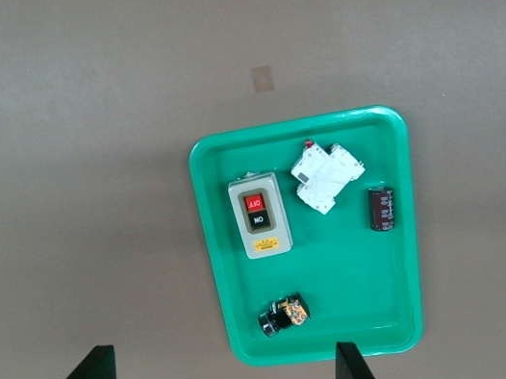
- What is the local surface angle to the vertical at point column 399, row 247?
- 23 degrees
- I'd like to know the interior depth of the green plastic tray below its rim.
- 2.7 cm
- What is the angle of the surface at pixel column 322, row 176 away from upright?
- 89 degrees
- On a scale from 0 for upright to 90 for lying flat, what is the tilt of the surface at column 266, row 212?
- 83 degrees
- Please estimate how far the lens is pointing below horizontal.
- 76 degrees
